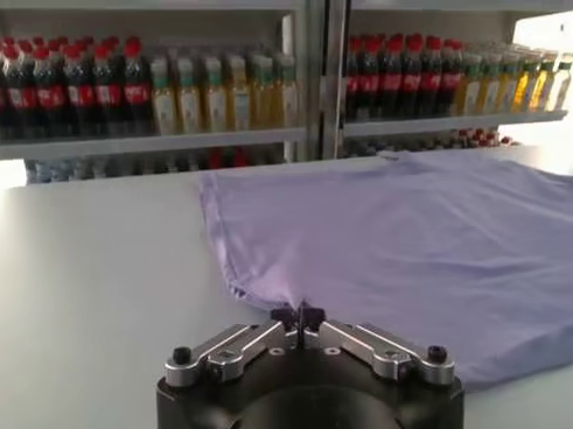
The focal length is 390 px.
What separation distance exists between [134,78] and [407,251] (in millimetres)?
893

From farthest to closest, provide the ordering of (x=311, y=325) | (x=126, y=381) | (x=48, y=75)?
1. (x=48, y=75)
2. (x=126, y=381)
3. (x=311, y=325)

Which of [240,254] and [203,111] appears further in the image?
[203,111]

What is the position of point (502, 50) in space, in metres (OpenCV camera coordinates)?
(0.732, -0.555, 1.331)

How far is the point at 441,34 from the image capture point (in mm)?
1537

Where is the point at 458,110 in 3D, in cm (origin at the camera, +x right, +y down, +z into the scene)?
(57.7, -35.1, 131.8)

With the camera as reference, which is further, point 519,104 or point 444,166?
point 519,104

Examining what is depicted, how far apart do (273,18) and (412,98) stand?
55.9 centimetres

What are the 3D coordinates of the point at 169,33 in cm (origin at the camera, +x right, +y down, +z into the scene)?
(-39.0, -60.4, 127.5)

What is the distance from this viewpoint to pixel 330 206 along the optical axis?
0.504 m

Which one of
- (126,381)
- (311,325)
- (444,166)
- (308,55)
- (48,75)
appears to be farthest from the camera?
(308,55)

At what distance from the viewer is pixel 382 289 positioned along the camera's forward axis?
352mm

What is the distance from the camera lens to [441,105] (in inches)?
50.86

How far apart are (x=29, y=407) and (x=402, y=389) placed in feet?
0.760

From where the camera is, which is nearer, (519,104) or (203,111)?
(203,111)

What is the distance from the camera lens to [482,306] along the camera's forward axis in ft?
1.083

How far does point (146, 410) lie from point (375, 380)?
157 mm

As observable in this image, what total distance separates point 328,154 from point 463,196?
0.606 metres

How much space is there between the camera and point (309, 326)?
0.223m

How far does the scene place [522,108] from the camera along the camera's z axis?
53.61 inches

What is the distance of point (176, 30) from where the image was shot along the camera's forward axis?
4.189 ft

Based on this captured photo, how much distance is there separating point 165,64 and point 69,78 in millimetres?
244

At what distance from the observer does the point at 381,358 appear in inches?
6.50
